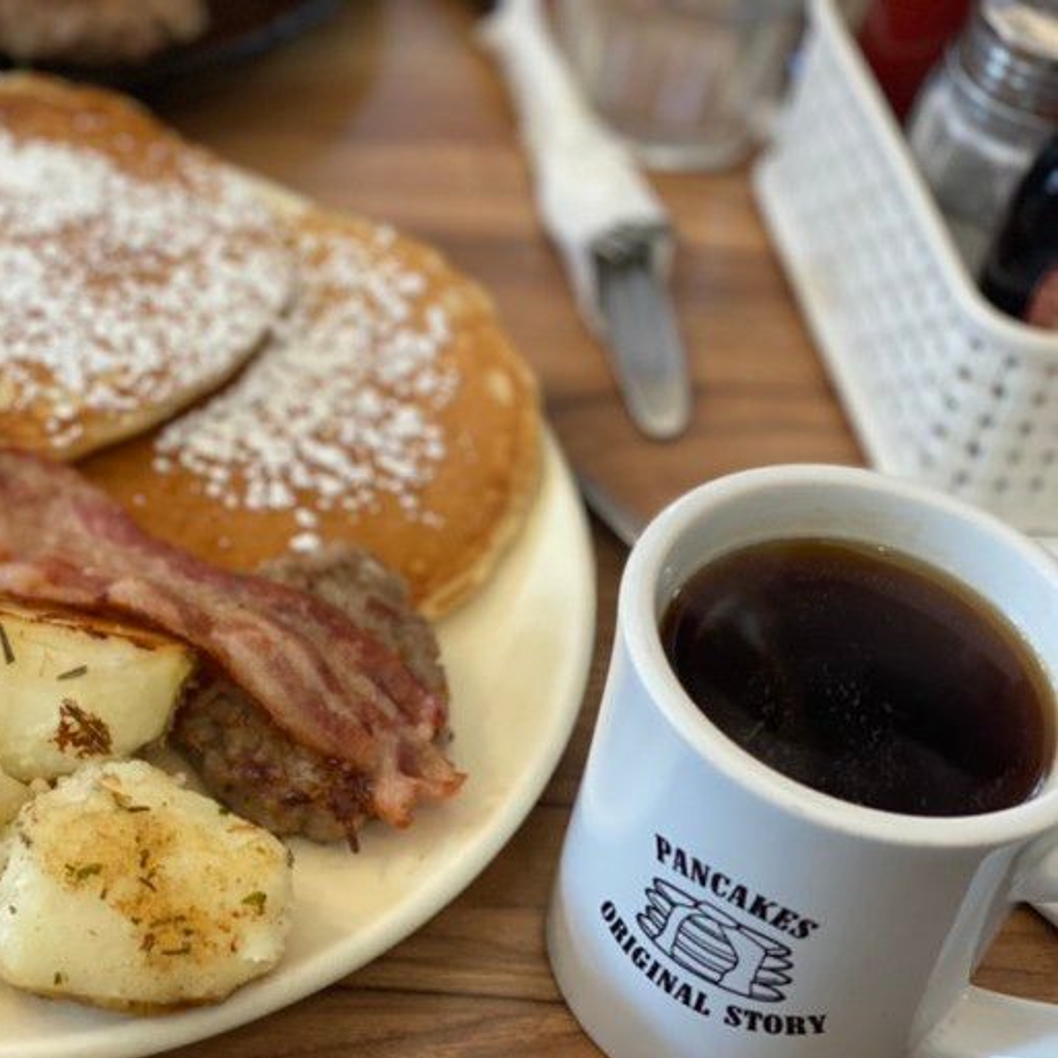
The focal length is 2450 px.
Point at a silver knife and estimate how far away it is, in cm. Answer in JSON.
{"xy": [642, 328], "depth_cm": 60.3}
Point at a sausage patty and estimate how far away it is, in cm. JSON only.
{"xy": [271, 751], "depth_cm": 45.3}
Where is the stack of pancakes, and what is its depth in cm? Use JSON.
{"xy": [149, 324], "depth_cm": 54.0}
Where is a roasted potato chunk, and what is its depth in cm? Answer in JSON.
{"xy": [135, 894], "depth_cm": 41.1}
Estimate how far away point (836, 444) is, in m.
0.592
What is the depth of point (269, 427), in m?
0.532
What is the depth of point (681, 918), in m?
0.408
